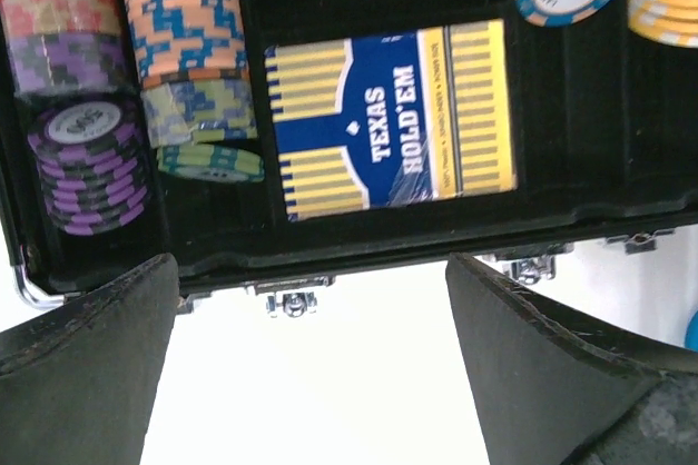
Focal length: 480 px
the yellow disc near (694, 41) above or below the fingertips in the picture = above
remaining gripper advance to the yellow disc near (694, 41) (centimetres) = 7.3
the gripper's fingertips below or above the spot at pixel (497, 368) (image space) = above
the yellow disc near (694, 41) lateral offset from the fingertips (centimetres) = right by 13.7
